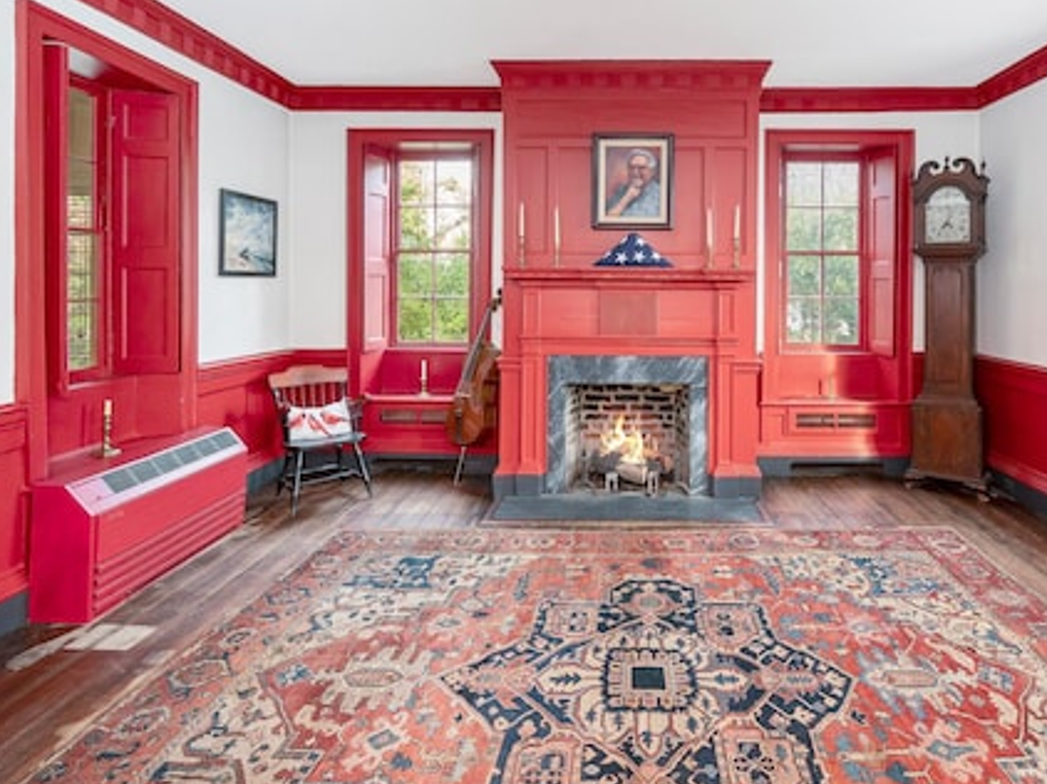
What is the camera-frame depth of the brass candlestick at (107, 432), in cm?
361.7
